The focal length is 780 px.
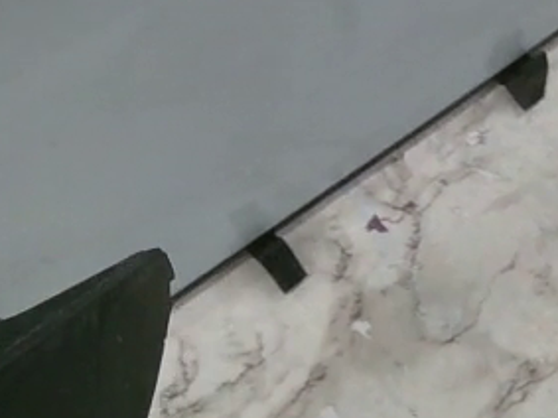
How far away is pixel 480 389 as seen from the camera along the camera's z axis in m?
0.341

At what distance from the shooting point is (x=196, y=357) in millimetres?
342

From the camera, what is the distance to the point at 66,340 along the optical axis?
0.113 m

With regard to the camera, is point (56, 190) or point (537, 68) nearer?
point (56, 190)

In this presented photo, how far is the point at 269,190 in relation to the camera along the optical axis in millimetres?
300

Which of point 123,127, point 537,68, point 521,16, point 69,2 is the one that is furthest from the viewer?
point 537,68

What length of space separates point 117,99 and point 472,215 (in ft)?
0.636

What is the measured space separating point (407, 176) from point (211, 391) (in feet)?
0.412

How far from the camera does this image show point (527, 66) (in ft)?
1.082

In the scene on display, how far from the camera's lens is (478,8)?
0.280 m

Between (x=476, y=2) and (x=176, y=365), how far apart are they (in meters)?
0.194

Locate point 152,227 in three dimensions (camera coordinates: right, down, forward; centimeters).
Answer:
(-4.1, 0.6, 27.0)

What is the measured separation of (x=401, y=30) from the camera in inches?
10.36

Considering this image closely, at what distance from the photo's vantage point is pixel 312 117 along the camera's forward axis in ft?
0.900

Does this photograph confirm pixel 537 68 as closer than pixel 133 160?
No

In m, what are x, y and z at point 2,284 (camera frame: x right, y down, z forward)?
(-0.079, 0.022, 0.246)

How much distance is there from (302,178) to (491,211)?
98 millimetres

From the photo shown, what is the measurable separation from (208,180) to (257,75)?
48mm

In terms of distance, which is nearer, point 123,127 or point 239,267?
point 123,127

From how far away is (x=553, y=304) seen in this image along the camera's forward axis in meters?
0.345

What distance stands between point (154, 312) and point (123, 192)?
10.2 cm

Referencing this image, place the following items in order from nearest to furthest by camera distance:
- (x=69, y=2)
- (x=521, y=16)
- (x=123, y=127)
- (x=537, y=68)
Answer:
(x=69, y=2) < (x=123, y=127) < (x=521, y=16) < (x=537, y=68)

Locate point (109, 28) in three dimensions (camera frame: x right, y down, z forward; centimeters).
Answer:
(-3.8, -4.2, 18.6)
